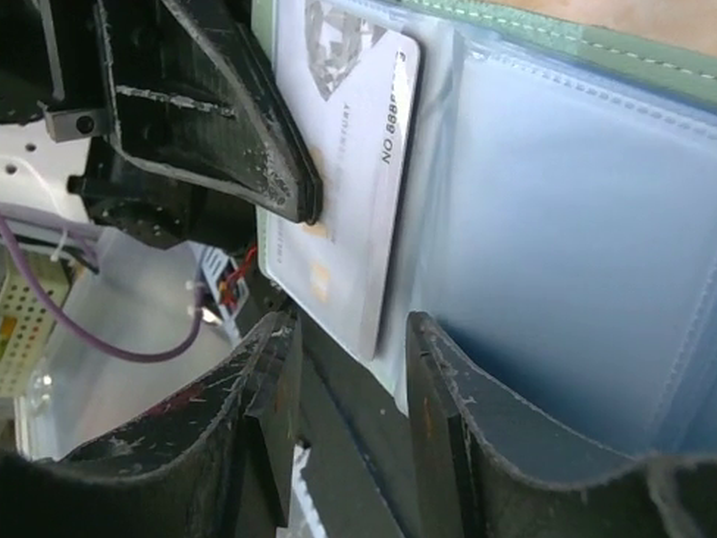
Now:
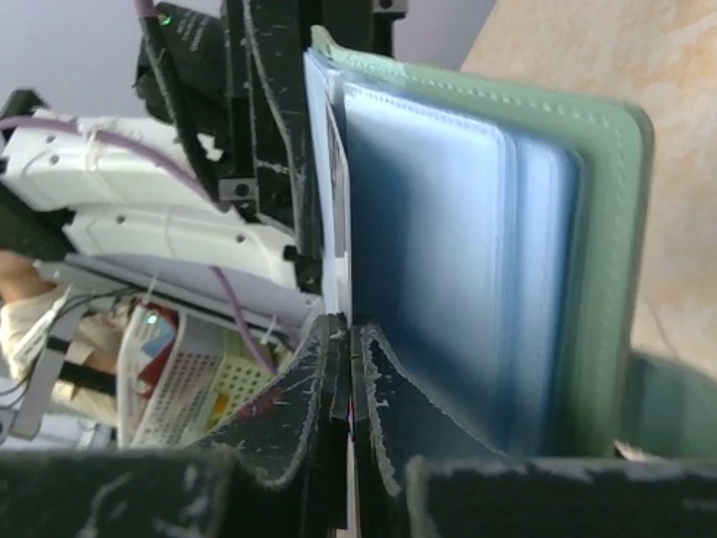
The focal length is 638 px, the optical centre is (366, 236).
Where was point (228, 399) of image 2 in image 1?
[16, 321]
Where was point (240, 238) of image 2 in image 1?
[10, 169]
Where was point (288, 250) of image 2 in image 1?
[73, 181]
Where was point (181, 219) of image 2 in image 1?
out of view
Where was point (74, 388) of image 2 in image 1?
out of view
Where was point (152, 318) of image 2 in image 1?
out of view
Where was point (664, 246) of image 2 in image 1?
hidden
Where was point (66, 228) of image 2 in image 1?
out of view
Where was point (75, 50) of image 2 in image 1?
out of view
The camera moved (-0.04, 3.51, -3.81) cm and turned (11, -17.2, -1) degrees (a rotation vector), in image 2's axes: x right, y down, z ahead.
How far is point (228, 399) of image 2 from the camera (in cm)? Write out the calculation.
Same point in image 1: (16, 321)
Lens distortion: small
Without the rotation = (16, 321) rotated by (-11, 17.2, 1) degrees = (225, 430)
Disparity in y = 430 - 399 = 31 px
Pixels from centre = 430 - 236 = 194 px
Depth = (focal length * move down - pixels from centre * move ahead) / disparity = (638 * 3.51 - 194 * (-3.81)) / 31 = (2239.38 - (-739.14)) / 31 = 2978.52 / 31 = 96.1 cm
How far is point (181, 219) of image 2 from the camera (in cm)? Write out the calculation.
Same point in image 1: out of view, so can't triangulate
Depth: about 51.1 cm
